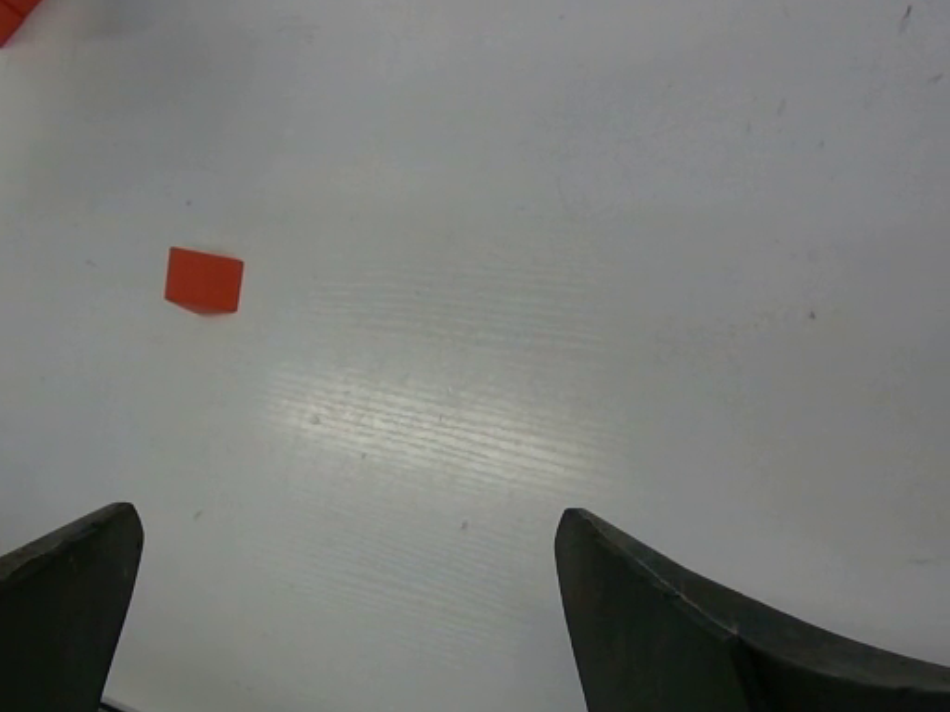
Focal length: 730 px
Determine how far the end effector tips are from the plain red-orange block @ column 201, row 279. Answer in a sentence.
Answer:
The plain red-orange block @ column 201, row 279 is 27.0cm away.
